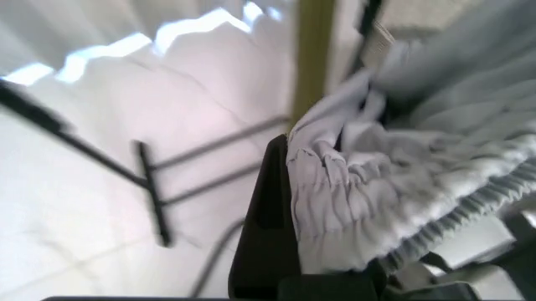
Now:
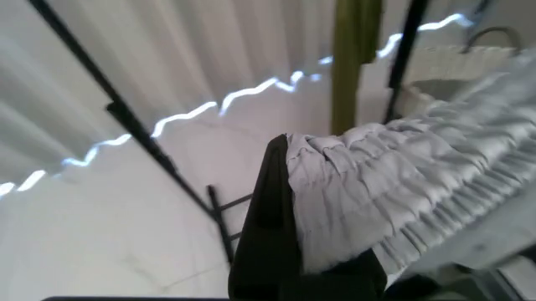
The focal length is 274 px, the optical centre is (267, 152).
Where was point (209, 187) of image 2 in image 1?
[138, 143]
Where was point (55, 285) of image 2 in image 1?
out of view
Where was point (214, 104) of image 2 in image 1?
[149, 38]
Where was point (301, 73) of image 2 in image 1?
[255, 6]
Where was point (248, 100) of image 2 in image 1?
[194, 38]
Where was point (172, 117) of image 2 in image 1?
[92, 51]
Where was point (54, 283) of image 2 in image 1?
out of view
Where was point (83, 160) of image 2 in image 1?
out of view
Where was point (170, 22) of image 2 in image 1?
out of view
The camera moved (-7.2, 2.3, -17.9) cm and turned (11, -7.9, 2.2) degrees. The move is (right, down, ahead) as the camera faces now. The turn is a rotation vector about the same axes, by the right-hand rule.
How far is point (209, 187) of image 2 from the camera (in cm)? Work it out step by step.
Match in image 1: (138, 143)
Lens distortion: small
With the camera's turn undone = (138, 143) rotated by (-11, 7.9, -2.2) degrees = (181, 199)
Shift in x = 181 - 209 = -28 px
Pixels from centre = 181 - 267 = -86 px
Depth = (focal length * move right - pixels from centre * move ahead) / shift = (274 * (-7.2) - (-86) * (-17.9)) / (-28) = (-1972.8 - 1539.4) / (-28) = -3512.2 / (-28) = 125.4 cm
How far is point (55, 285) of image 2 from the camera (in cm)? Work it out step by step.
Match in image 1: out of view, so can't triangulate
Depth ≈ 112.1 cm
